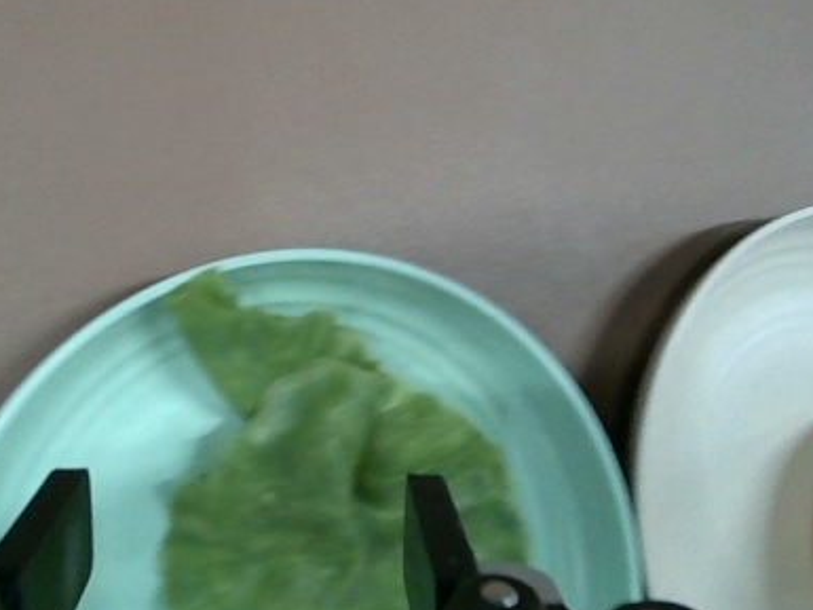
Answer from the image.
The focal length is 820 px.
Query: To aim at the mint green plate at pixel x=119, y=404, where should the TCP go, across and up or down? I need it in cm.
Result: Left by 3.8 cm, up by 0.8 cm.
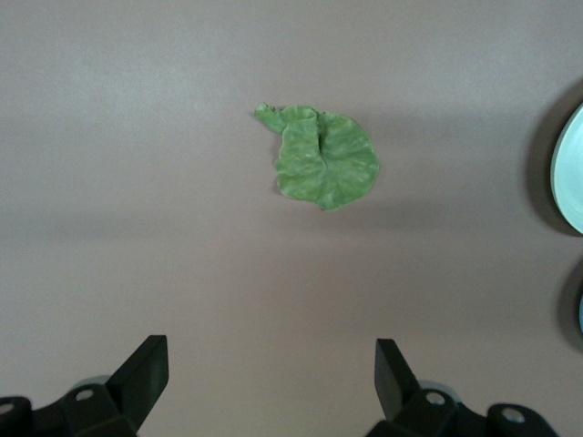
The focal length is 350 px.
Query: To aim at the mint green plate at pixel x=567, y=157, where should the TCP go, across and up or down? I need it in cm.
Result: Right by 31.4 cm, up by 11.5 cm.
